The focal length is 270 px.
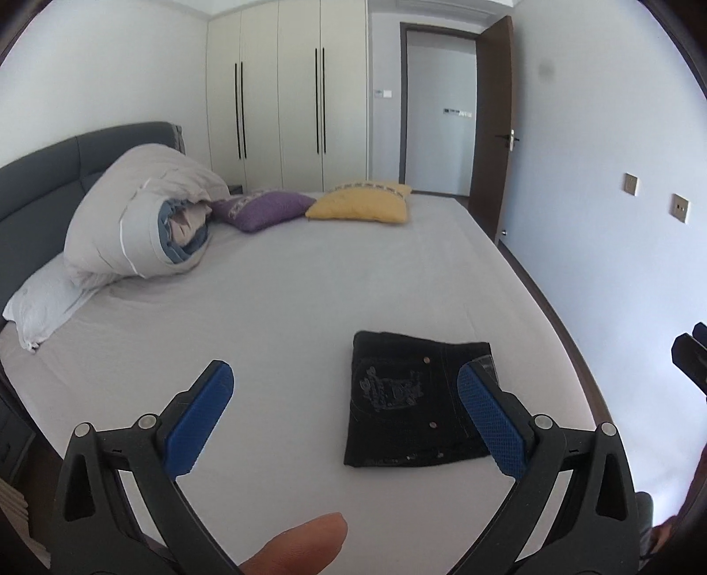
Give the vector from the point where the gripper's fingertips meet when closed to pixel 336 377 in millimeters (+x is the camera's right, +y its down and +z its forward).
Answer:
(-24, 120, 337)

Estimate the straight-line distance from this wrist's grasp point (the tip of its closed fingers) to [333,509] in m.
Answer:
0.284

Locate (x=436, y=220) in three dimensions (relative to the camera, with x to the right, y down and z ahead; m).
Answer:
(0.391, -0.314, 1.177)

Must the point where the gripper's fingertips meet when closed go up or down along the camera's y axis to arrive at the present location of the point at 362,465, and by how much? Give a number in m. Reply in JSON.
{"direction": "down", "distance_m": 0.198}

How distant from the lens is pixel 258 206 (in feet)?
3.532

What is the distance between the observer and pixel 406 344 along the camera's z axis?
48.1cm

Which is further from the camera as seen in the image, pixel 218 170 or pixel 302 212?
pixel 218 170

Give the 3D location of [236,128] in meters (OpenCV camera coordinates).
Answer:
(-1.109, -1.574, 2.192)

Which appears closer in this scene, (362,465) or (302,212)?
(362,465)

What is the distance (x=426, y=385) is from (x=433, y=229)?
0.798 metres

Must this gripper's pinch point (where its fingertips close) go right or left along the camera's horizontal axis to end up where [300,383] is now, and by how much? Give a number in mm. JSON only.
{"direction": "left", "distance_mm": 86}

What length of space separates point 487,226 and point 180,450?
287.7 centimetres

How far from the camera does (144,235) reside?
1.968ft

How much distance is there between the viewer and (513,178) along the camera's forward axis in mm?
2051

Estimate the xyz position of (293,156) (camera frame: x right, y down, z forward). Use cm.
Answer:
(-53.3, -124.3, 233.1)

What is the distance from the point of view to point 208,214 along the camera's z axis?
1.052 m

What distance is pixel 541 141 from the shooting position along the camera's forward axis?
151.8 centimetres

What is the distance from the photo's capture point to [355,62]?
6.070 ft

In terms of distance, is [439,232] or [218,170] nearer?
[439,232]

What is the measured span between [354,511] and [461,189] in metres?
4.228

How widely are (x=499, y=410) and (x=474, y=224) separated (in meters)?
1.247

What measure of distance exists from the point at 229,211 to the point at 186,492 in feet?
3.679

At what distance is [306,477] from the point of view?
0.308 meters

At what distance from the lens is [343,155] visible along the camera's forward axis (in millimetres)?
2314

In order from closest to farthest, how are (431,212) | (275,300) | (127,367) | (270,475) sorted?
(270,475) < (127,367) < (275,300) < (431,212)

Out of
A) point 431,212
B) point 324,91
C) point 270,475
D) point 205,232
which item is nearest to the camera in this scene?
point 270,475

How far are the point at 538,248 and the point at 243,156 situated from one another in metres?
2.742
